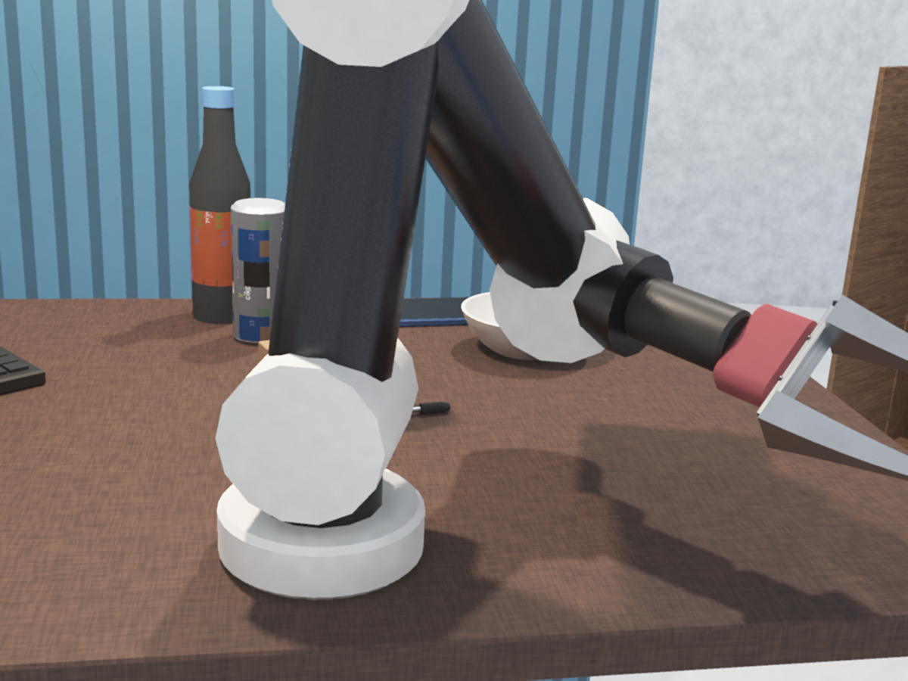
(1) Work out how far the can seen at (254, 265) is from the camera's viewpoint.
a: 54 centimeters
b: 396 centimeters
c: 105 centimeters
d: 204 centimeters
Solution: c
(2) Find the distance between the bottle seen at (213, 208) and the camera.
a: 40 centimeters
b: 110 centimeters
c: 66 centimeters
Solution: b
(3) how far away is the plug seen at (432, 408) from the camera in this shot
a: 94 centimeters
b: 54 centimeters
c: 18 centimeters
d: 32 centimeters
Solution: a
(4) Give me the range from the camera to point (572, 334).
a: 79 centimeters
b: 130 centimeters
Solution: a
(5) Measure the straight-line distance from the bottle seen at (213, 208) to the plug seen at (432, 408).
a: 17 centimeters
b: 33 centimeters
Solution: b
